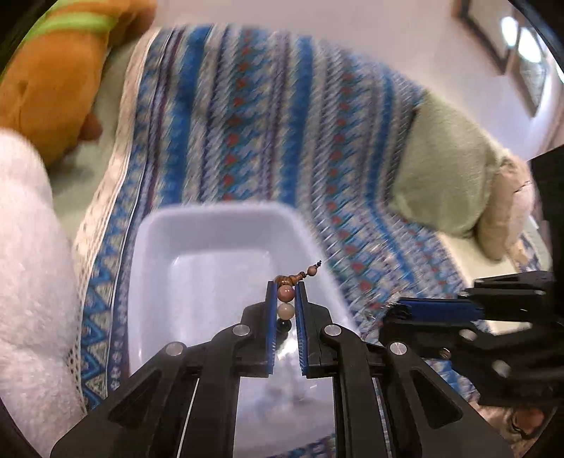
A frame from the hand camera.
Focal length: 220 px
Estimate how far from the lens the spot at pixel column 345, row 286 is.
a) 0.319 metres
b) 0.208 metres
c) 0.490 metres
a)
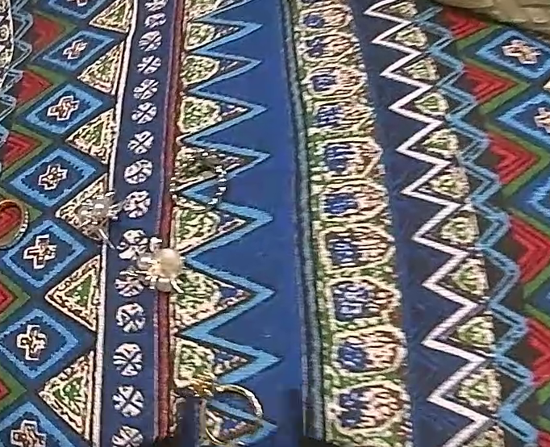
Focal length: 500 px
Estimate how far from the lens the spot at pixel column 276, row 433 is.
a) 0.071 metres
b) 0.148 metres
b)
